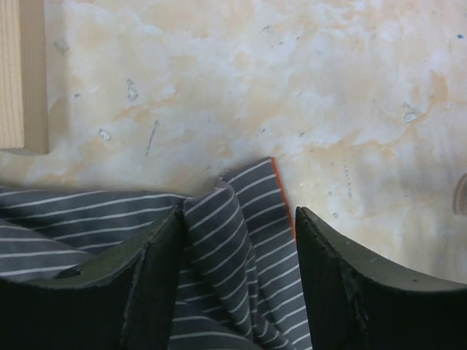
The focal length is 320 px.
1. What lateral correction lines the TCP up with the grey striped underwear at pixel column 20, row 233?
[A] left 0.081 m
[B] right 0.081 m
A
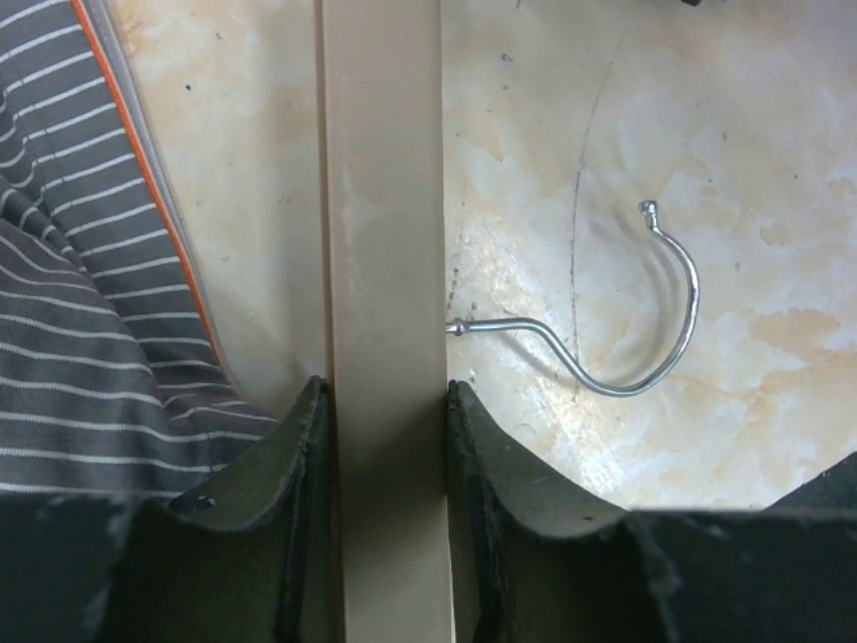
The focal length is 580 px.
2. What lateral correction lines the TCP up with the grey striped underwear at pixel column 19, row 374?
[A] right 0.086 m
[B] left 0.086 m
B
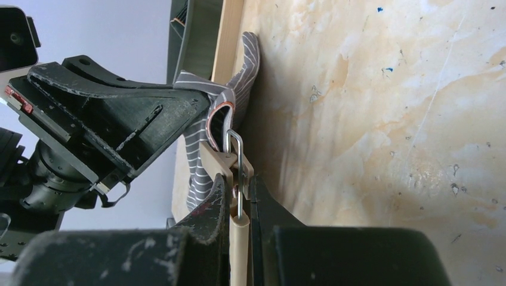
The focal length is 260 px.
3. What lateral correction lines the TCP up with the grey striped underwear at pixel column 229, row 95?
Left 0.012 m
